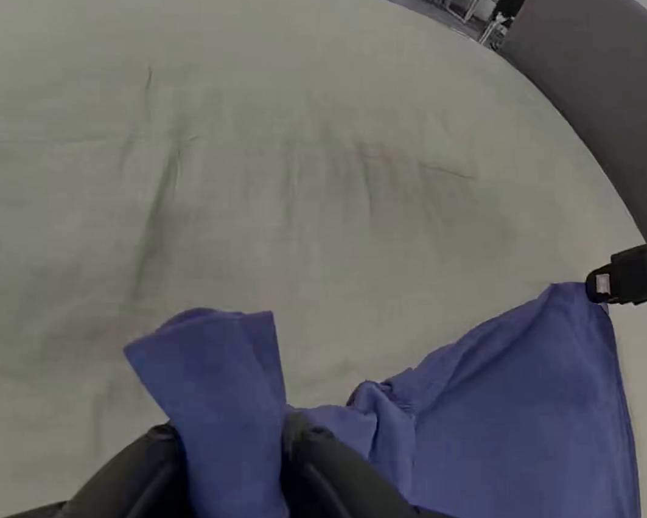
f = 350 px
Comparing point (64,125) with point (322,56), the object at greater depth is point (322,56).
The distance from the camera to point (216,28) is 15.5 inches.
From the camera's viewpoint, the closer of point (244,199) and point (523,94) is point (244,199).
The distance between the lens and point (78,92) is 9.5 inches.
